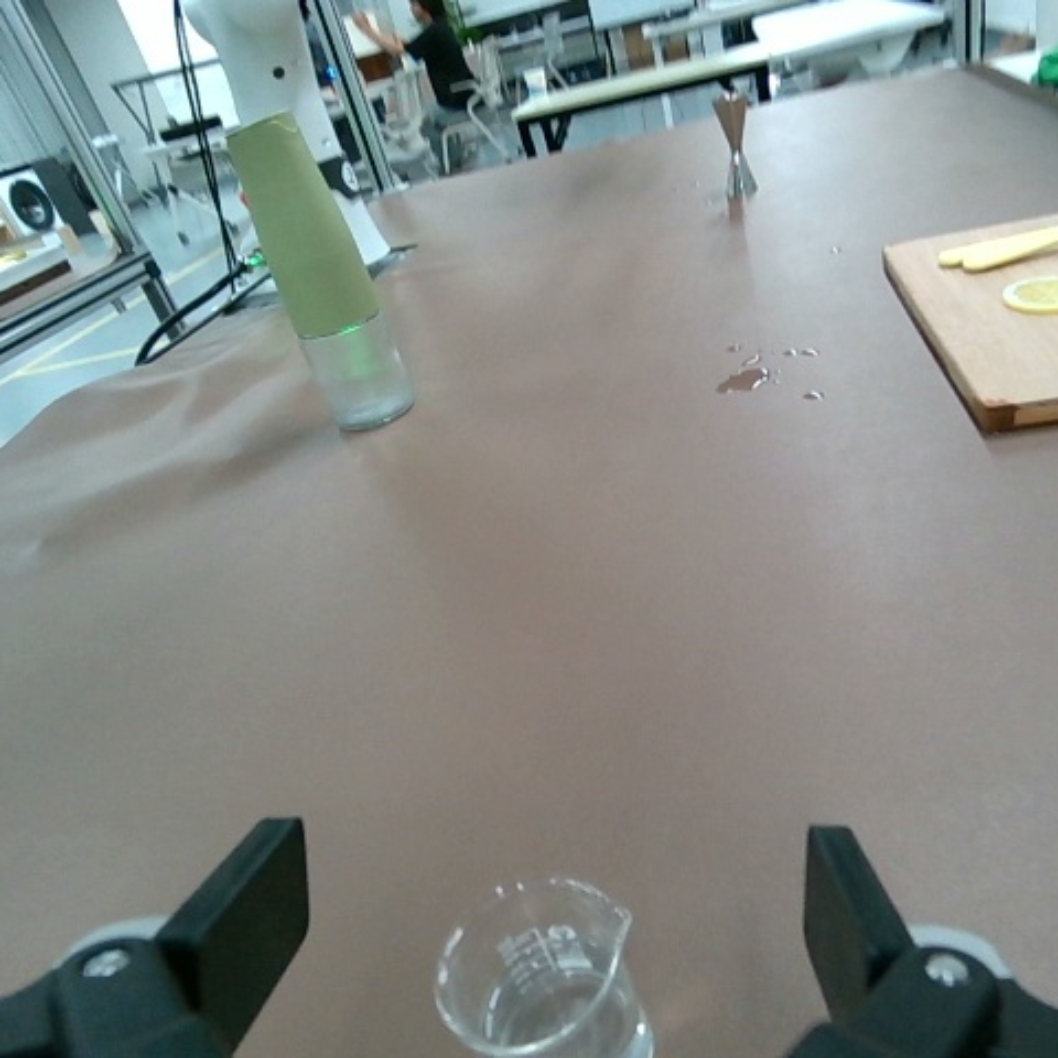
<question>If I poke the left side of the cup, as seen in the image, does it move closer to the jigger?
A. yes
B. no</question>
<answer>A</answer>
<question>Which way would you flick the cup, right or left from the camera's view, to shrink its gap to the jigger?
A. right
B. left</question>
<answer>A</answer>
<question>If the jigger were perfectly sharp in this shot, would any blur on the cup come from it being behind the focus or in front of the focus?
A. in front of the focus
B. behind the focus</question>
<answer>A</answer>
